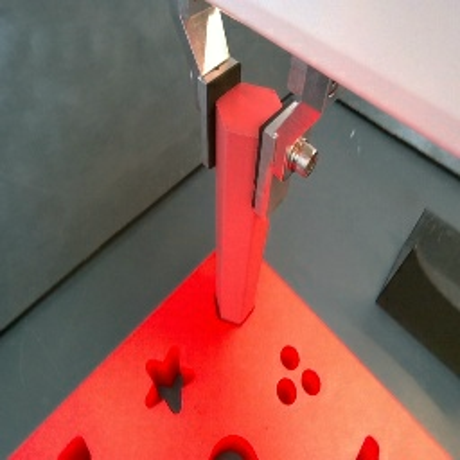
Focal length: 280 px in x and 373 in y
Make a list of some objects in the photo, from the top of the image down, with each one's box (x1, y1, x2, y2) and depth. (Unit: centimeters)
1. black block: [377, 210, 460, 376], 25.8 cm
2. red board with holes: [13, 255, 449, 460], 21.8 cm

